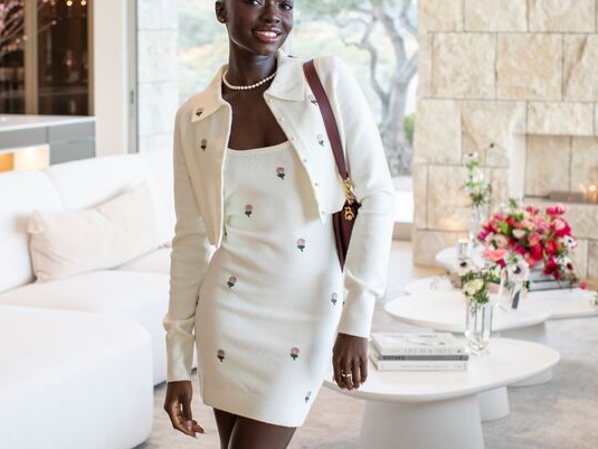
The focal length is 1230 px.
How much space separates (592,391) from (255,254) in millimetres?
3086

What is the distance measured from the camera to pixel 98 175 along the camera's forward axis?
5679 mm

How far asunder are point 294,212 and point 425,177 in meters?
5.49

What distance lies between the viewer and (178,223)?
2445 millimetres

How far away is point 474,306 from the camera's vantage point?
431cm

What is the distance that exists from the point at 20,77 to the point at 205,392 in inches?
266

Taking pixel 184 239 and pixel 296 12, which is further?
pixel 296 12

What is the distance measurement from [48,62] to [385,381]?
5416mm

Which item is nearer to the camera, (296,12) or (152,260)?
(152,260)

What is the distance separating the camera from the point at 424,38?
7.56 m

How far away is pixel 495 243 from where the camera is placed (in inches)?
197

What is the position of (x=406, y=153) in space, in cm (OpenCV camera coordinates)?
(74, -49, 854)

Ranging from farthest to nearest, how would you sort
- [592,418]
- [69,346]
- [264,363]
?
1. [592,418]
2. [69,346]
3. [264,363]

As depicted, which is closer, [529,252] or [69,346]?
[69,346]

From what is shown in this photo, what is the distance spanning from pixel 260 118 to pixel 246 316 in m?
0.38

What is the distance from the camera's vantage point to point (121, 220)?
5.39 m

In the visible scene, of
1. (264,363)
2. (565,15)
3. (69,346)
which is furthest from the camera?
(565,15)

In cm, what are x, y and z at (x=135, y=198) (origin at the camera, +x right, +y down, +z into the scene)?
(-74, -12, 555)

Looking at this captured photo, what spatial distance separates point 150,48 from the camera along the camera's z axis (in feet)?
28.2

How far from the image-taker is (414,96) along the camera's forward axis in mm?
8486

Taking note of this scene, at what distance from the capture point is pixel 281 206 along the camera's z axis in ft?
7.57

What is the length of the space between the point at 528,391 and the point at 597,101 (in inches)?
109

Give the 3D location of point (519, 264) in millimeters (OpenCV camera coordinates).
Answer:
(865, 157, 4905)
